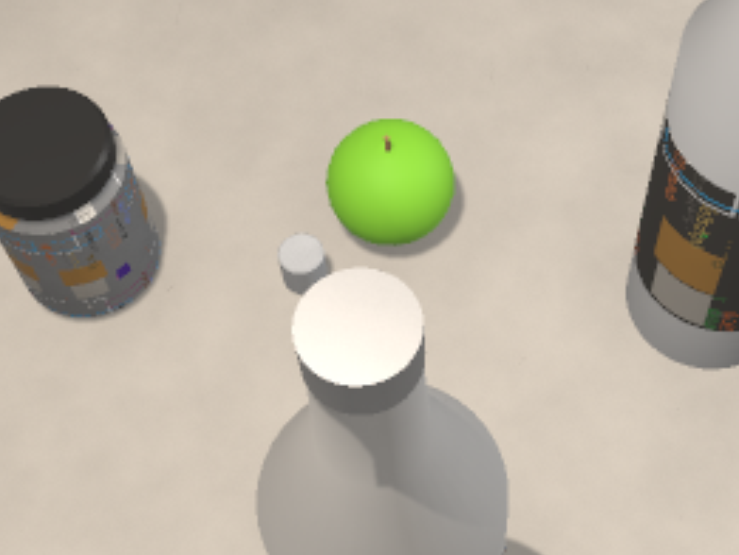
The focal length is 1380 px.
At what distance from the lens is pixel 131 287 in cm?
64.9

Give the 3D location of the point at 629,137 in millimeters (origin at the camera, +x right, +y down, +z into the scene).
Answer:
(132, -71, 693)

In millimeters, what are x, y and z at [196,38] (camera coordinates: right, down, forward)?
(-91, -127, 737)

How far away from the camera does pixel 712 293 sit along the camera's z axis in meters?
0.57

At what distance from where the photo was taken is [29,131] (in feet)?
1.93

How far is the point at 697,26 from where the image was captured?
480 mm

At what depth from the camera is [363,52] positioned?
727mm

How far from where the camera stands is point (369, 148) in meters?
0.63

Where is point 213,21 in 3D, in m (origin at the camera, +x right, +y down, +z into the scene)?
(-0.082, -0.137, 0.742)

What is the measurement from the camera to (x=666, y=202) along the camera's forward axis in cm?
54.3

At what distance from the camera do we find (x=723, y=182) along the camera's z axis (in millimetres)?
499

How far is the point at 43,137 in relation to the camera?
58.6cm
